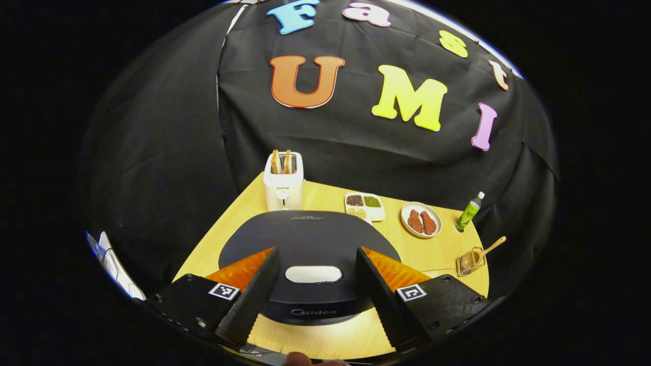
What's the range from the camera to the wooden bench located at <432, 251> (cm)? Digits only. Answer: 43.3
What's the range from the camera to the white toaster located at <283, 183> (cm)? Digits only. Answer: 43.1
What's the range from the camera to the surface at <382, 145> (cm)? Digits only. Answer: 65.7
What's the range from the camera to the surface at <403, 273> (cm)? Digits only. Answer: 9.4
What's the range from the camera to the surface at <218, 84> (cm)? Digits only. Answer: 50.7
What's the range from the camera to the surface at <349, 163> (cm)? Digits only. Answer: 71.8
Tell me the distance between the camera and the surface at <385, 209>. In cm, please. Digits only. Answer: 59.9
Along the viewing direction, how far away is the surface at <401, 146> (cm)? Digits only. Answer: 64.8
